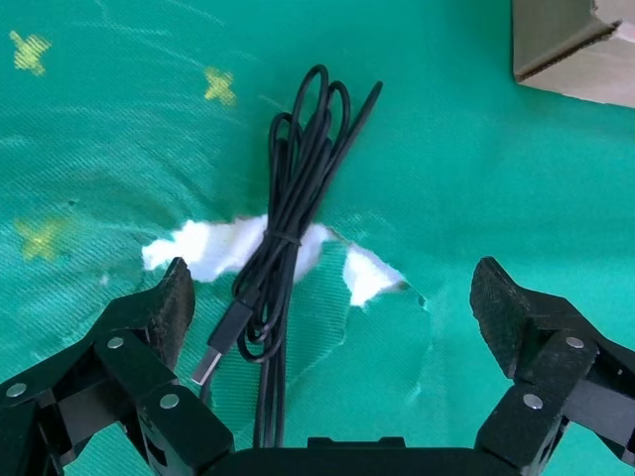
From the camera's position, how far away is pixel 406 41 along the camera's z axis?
0.172 meters

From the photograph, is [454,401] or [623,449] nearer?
[623,449]

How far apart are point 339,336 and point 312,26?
0.373 ft

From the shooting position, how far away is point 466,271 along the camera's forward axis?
0.570ft

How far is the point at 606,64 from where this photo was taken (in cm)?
17.0

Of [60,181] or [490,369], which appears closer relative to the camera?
[60,181]

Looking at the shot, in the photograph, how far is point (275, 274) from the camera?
0.137 metres

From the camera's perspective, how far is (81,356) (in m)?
0.095

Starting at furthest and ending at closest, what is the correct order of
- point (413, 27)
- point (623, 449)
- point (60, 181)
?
point (413, 27) > point (60, 181) > point (623, 449)

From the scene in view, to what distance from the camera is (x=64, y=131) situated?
0.129 meters

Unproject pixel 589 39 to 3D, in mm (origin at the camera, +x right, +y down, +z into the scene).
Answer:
(98, -72, 159)

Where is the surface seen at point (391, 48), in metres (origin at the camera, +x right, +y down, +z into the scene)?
(0.029, -0.074, 0.169)

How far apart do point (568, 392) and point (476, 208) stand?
0.339 feet

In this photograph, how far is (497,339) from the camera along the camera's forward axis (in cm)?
13.1

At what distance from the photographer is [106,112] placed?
0.133 metres

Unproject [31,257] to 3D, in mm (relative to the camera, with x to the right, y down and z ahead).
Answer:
(-85, 6, 124)

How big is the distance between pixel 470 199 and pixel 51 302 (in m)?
0.154

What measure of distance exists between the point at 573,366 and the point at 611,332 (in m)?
0.132

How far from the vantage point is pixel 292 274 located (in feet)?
0.453

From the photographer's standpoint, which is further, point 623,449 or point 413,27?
point 413,27

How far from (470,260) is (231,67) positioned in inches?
4.57

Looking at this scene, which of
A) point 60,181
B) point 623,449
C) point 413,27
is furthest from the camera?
point 413,27

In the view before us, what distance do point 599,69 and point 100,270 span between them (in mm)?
199
